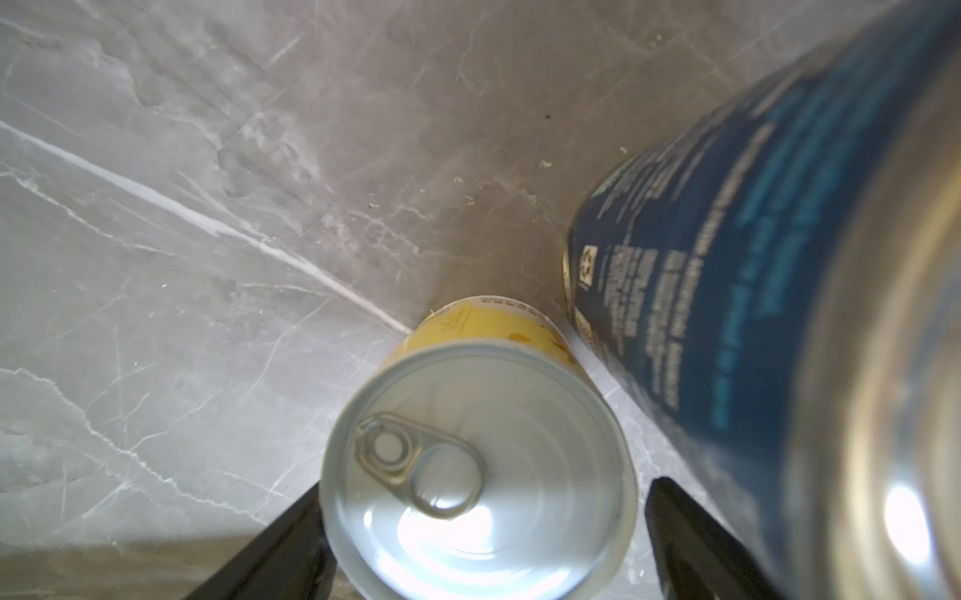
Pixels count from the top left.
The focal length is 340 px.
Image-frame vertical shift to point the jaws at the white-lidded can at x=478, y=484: up
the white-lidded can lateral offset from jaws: 0.3 centimetres left
